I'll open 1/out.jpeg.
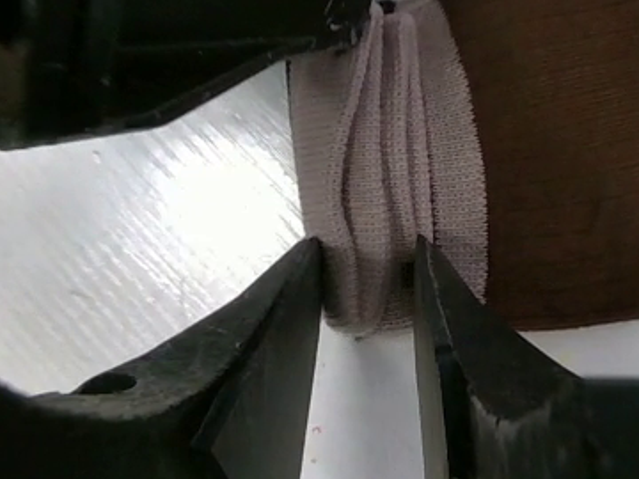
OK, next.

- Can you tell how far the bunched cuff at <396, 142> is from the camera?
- 14.5 centimetres
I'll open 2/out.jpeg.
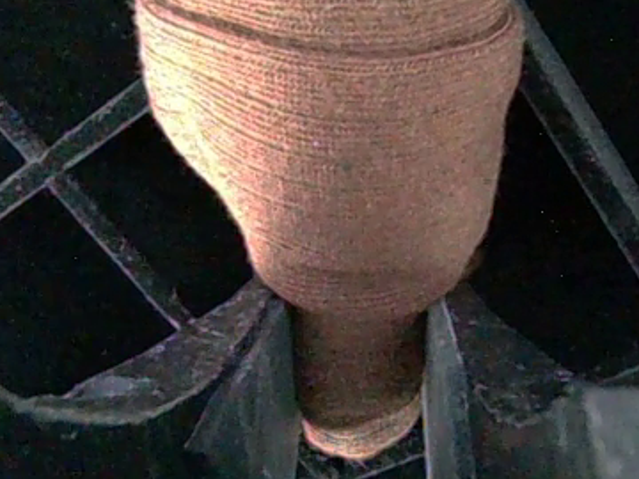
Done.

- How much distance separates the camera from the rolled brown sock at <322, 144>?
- 9.1 centimetres
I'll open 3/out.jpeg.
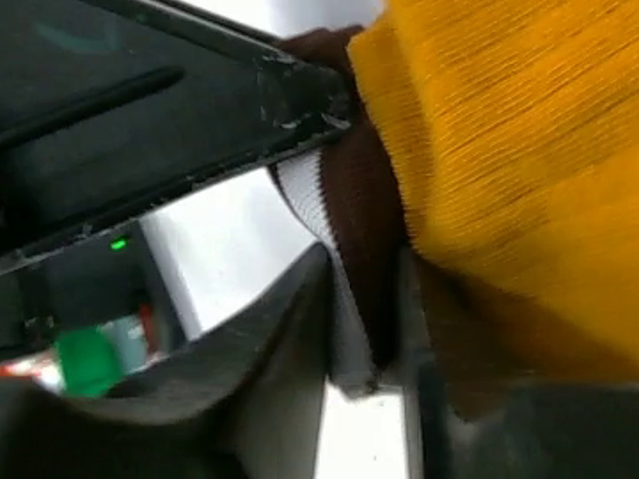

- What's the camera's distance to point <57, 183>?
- 14.9 centimetres
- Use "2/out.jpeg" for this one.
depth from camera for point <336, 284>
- 10.8 centimetres
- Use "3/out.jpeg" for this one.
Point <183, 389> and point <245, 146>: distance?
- 7.4 centimetres
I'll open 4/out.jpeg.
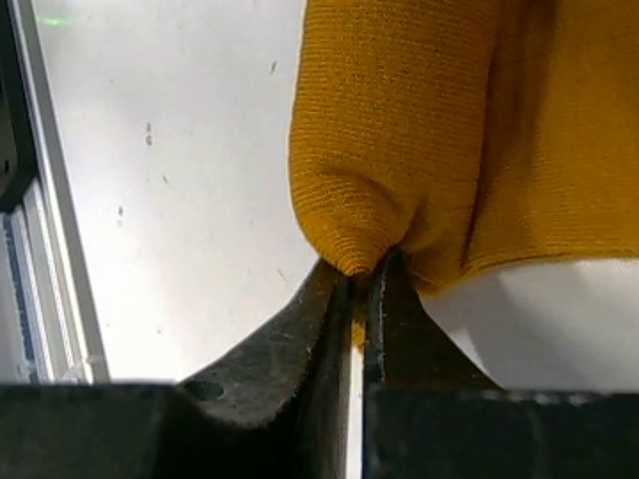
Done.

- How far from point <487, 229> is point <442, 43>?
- 4.0 centimetres
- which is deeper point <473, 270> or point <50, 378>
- point <50, 378>
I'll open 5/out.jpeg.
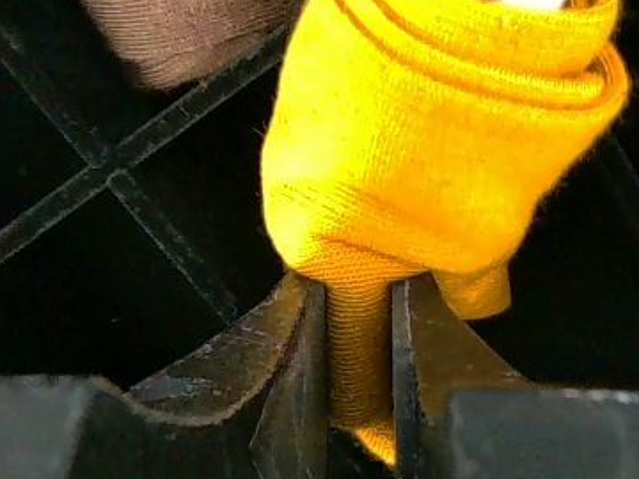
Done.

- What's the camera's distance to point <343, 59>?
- 9.4 centimetres
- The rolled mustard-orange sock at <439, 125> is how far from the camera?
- 9.4 centimetres
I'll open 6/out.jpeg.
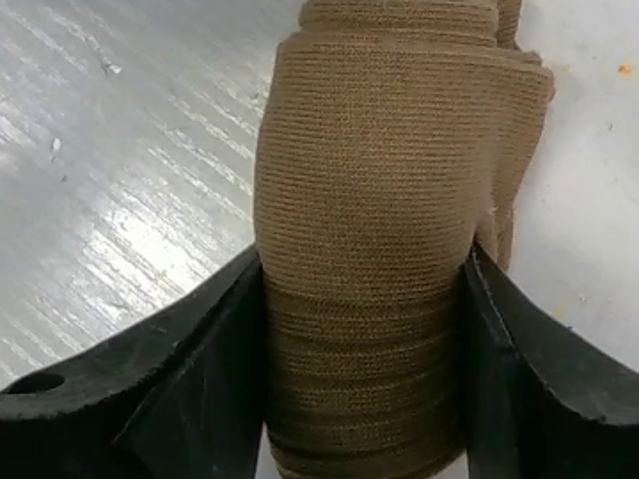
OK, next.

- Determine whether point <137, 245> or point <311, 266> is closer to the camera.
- point <311, 266>
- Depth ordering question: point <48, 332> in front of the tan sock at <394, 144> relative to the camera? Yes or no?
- no
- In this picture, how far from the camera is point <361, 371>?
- 12.2 centimetres
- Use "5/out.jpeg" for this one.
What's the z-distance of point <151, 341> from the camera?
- 19.4 centimetres
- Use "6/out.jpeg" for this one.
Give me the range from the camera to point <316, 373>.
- 12.3 centimetres
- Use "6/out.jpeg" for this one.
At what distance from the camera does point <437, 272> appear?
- 12.3 centimetres
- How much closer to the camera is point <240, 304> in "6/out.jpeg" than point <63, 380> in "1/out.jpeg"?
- 6.4 centimetres
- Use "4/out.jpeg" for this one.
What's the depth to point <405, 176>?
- 13.1 centimetres
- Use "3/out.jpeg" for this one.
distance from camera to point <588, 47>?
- 8.9 centimetres
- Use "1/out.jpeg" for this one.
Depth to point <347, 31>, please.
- 13.5 centimetres
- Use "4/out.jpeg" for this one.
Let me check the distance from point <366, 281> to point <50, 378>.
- 28.8 centimetres
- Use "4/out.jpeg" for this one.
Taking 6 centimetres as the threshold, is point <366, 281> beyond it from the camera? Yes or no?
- yes
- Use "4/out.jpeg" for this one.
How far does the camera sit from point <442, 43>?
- 12.7 centimetres
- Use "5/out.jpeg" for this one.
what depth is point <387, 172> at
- 10.1 centimetres
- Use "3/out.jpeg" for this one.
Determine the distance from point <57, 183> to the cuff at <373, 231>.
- 6.6 centimetres
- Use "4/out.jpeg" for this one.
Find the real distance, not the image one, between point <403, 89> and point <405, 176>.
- 1.6 centimetres
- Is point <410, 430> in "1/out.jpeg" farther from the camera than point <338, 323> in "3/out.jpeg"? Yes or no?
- yes
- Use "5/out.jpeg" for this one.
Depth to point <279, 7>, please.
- 13.2 centimetres
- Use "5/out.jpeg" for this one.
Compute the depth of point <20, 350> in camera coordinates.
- 17.7 centimetres
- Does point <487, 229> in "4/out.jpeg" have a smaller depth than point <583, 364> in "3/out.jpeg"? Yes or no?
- no
